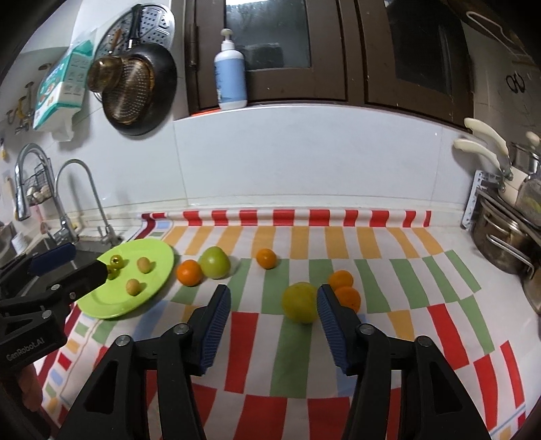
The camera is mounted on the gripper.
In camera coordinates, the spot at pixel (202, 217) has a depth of 46 cm.
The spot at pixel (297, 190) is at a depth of 43 cm.
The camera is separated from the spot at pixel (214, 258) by 30 cm.
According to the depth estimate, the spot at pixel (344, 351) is 7 cm from the camera.
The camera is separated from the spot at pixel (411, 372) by 5 cm.
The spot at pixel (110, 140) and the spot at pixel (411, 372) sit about 66 cm from each other.
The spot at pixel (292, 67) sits 35 cm from the camera.
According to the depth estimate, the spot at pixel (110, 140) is 39 cm from the camera.
